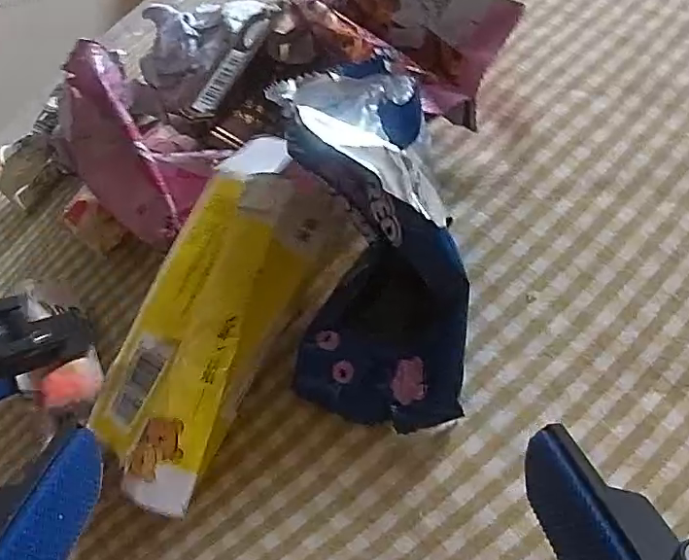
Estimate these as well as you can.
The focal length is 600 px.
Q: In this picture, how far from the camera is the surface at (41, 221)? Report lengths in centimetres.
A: The surface at (41, 221) sits about 34.6 cm away.
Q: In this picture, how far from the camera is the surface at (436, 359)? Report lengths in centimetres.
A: The surface at (436, 359) sits about 18.4 cm away.
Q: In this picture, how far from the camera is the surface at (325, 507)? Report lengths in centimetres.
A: The surface at (325, 507) sits about 19.2 cm away.
